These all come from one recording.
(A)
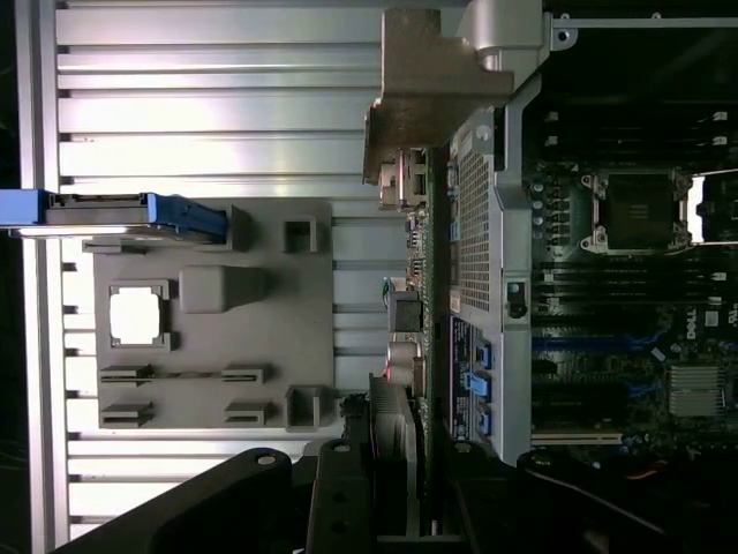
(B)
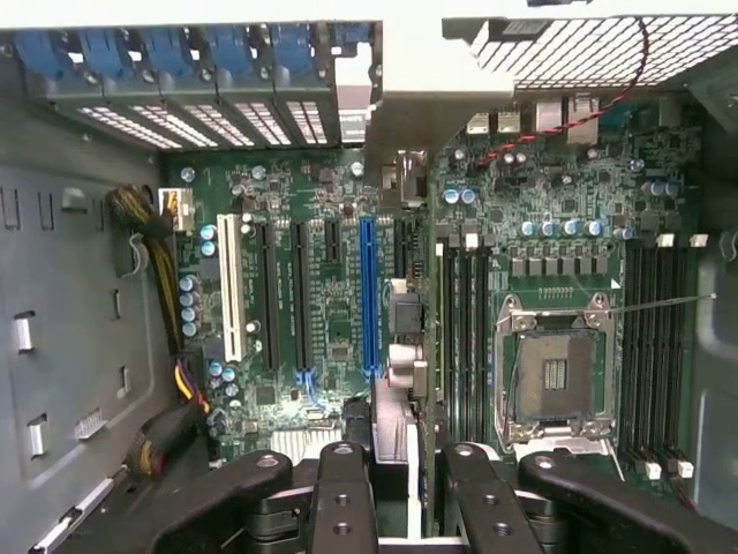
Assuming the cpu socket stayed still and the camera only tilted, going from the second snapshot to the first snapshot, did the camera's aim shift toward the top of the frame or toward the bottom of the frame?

Toward the bottom of the frame

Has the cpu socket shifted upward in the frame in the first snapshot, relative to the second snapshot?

Yes

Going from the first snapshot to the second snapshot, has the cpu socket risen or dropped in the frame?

Dropped

